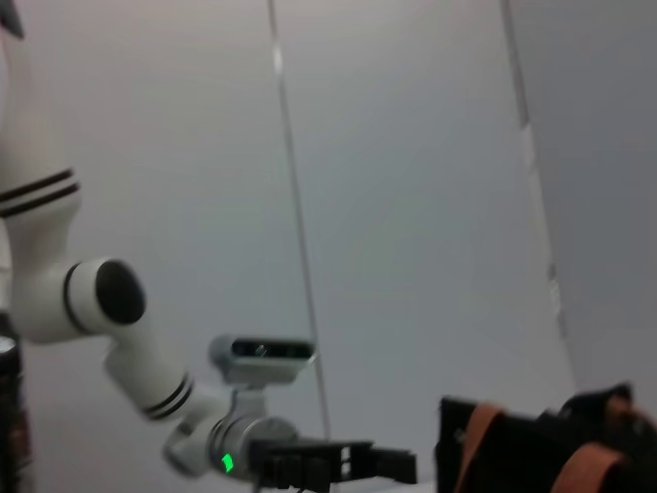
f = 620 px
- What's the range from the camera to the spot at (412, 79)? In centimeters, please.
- Roughly 103 cm from the viewpoint.
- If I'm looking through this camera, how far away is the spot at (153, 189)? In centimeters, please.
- 89 cm or so.
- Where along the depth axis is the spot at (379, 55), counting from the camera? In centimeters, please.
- The camera is 101 cm from the spot at (379, 55).
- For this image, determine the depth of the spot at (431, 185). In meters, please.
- Roughly 1.02 m.
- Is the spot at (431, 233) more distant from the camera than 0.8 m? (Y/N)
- Y
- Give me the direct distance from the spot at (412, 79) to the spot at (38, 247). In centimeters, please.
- The distance is about 69 cm.
